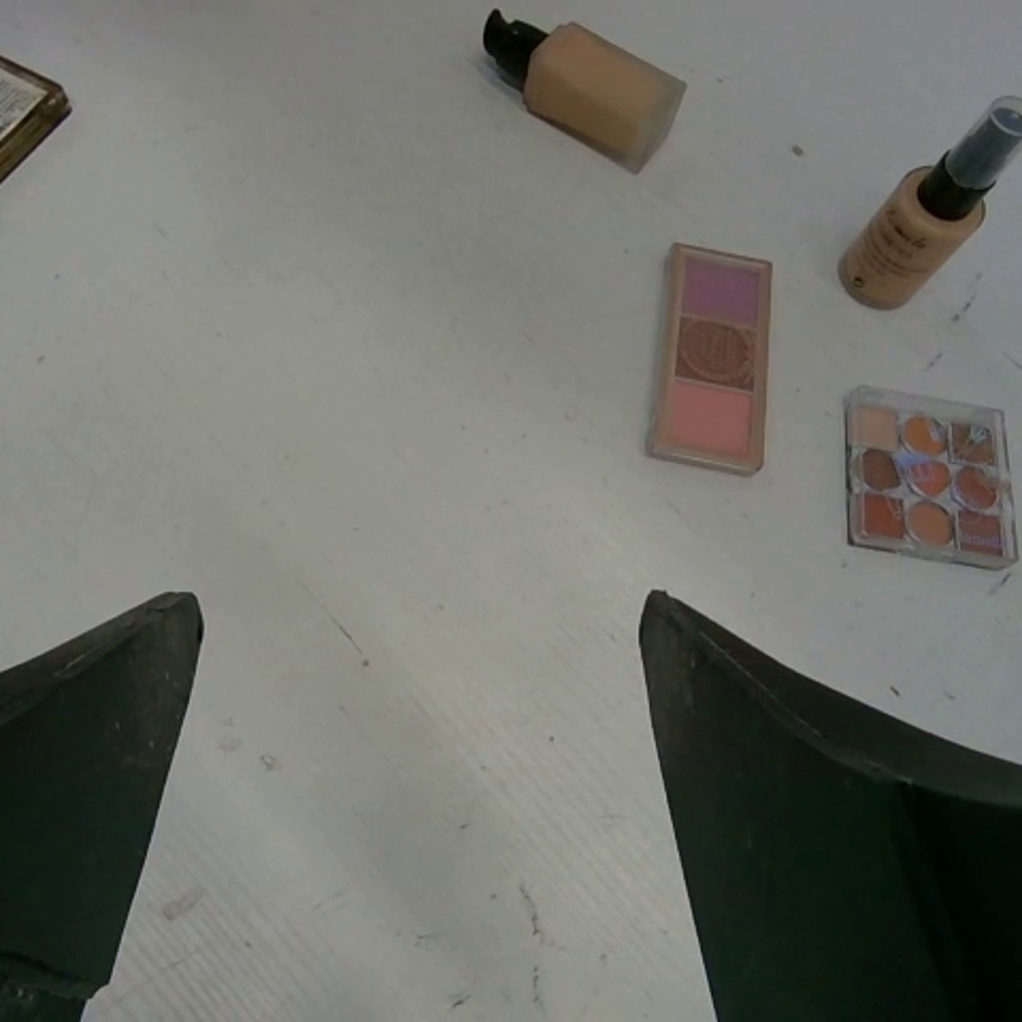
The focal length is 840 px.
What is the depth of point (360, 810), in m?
0.287
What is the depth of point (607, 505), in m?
0.335
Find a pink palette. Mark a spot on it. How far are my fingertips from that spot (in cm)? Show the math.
Where the fingertips would meet: pixel (418, 616), depth ≈ 14.9 cm
Pink palette: pixel (712, 354), depth ≈ 35.8 cm
Ahead = object depth - fingertip depth = 35.8 - 14.9 = 20.9 cm
Right of the fingertips ≈ 11.7 cm
Down from the fingertips ≈ -8.9 cm
Total distance = √(ahead² + right² + down²) = √(20.9² + 11.7² + (-8.9)²) = 25.6 cm
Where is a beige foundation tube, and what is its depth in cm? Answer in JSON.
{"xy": [603, 92], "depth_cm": 37.9}
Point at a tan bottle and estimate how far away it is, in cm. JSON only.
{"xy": [929, 213], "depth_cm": 33.5}
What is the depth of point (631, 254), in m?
0.381
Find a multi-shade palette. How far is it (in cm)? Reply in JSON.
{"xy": [929, 473], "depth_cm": 34.7}
